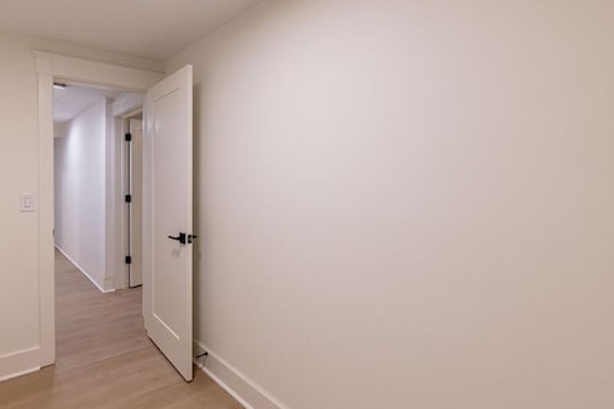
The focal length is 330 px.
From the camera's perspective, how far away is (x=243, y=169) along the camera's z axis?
201cm

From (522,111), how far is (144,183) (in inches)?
108

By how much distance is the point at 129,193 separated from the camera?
380 centimetres

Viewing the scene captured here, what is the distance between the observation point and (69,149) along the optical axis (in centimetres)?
504

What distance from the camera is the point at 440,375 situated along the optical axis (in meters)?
1.27

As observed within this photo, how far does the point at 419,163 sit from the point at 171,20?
1.83 meters

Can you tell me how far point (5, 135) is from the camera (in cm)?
204

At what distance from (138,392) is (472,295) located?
2.08 m

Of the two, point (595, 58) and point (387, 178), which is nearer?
point (595, 58)

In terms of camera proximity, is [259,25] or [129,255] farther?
[129,255]

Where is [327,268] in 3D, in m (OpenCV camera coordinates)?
(0.08, 0.30, 1.60)

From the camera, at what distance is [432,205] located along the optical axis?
124 centimetres

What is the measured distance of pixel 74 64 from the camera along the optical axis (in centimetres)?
224

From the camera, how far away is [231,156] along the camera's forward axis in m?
2.09

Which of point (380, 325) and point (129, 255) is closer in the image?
point (380, 325)

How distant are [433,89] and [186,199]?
5.35 feet

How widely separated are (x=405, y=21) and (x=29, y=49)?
8.28 feet

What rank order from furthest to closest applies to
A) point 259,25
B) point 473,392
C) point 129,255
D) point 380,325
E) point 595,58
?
point 129,255 → point 259,25 → point 380,325 → point 473,392 → point 595,58

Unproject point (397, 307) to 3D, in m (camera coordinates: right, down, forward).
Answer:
(0.34, 0.40, 1.37)

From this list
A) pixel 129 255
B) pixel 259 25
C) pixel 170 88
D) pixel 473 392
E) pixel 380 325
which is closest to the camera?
pixel 473 392

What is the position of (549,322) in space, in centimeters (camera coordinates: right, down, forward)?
(68, 33, 103)

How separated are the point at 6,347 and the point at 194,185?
1.71m

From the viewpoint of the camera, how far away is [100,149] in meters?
3.81
